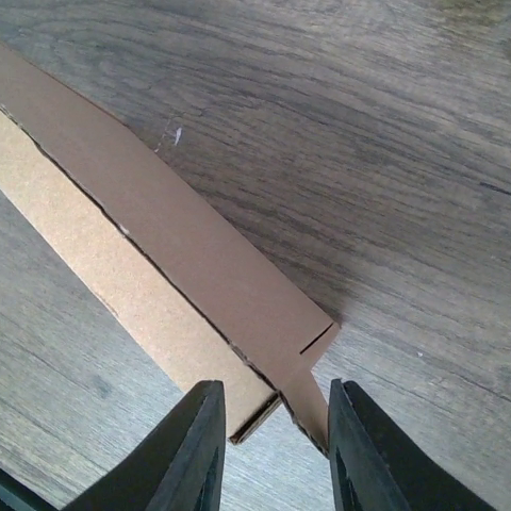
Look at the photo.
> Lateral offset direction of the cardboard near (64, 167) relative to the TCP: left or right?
Going by the photo, left.
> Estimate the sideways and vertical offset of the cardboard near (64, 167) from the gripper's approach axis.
Move 6.9 cm left and 4.0 cm up.
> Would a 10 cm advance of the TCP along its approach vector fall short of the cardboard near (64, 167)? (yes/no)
no
